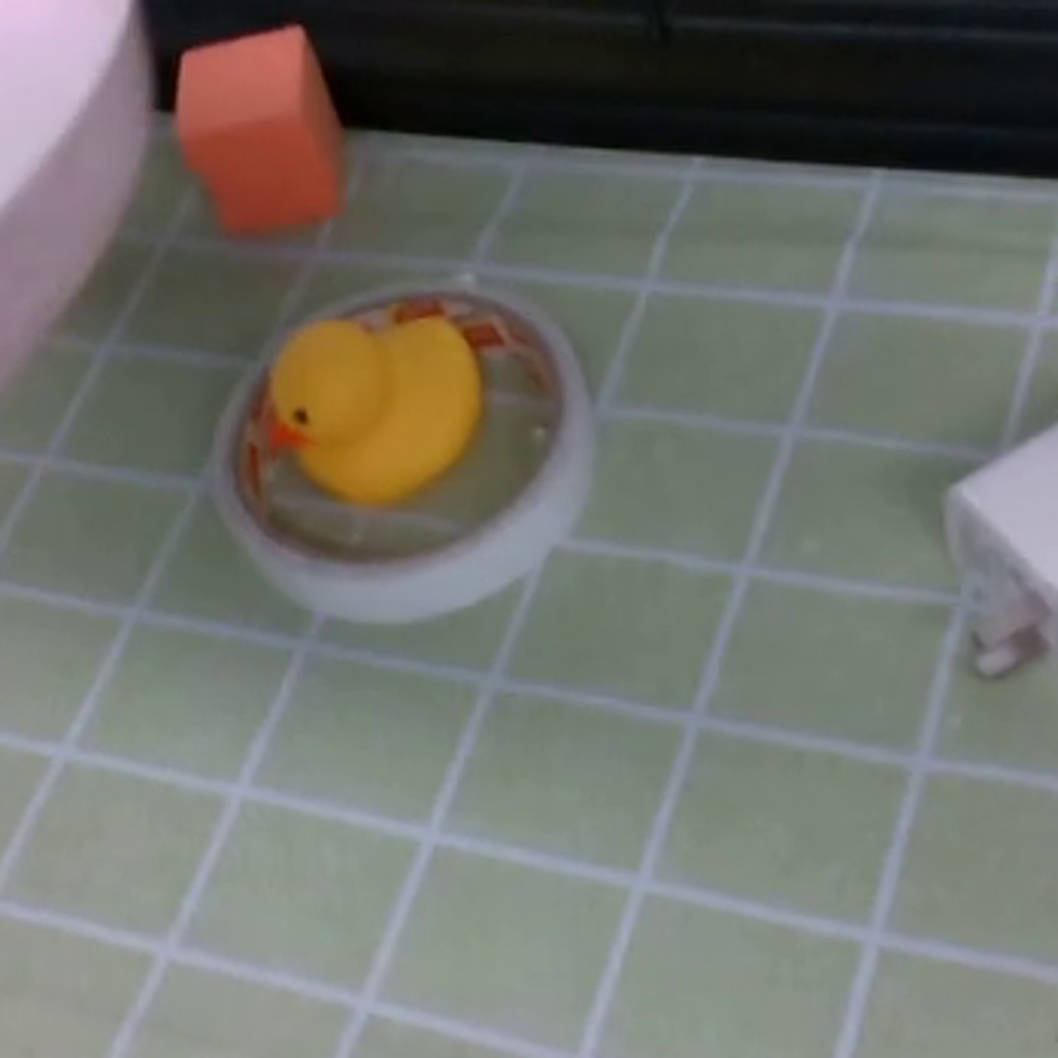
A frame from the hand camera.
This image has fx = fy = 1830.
<question>Taking horizontal pixel position as a number rising toward the right, does the orange cube at (256, 131) score higher than the tape roll?</question>
<answer>No</answer>
<question>If the tape roll stays put and the orange cube at (256, 131) is nudged sideways toward it, is the orange cube at (256, 131) nudged left or right?</question>
<answer>Right</answer>
